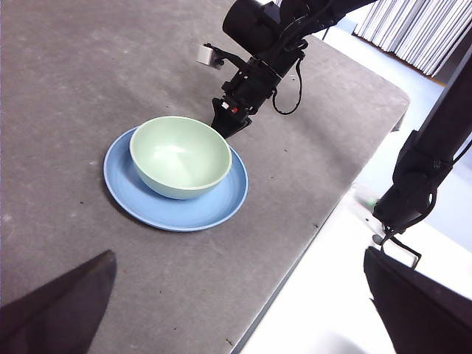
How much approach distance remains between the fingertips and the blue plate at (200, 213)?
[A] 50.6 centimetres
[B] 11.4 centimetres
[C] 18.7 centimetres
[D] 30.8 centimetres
D
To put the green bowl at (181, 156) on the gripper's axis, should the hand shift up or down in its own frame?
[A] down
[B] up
A
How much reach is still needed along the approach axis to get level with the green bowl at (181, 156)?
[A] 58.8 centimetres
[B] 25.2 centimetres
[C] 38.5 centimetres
C
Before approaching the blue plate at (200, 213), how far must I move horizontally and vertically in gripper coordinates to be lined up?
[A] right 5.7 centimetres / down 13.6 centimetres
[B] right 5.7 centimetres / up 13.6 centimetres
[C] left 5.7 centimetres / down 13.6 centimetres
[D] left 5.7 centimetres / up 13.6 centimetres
C
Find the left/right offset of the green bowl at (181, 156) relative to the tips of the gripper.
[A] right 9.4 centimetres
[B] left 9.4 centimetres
B
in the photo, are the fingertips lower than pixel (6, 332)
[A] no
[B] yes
A
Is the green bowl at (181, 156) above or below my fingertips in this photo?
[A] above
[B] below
A
